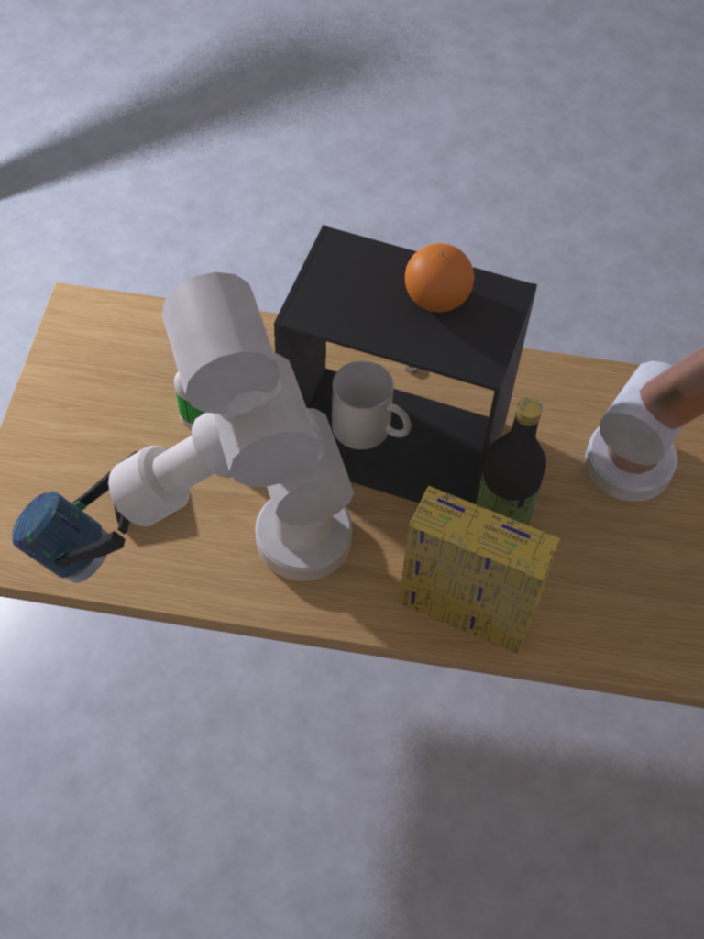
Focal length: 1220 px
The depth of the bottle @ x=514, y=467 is 1.50 meters.
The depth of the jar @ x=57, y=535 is 1.44 meters.
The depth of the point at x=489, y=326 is 1.49 meters.
